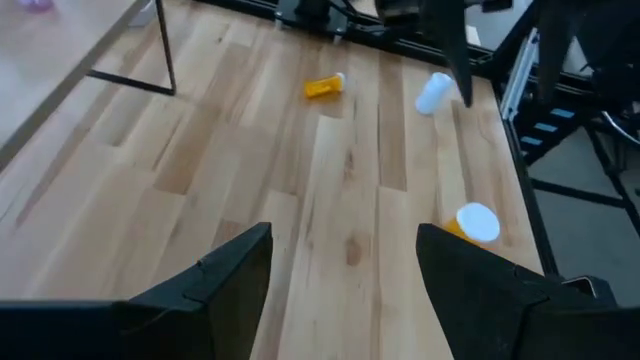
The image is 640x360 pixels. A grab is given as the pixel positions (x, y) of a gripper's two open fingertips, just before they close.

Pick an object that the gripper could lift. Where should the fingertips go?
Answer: [[324, 74], [335, 102]]

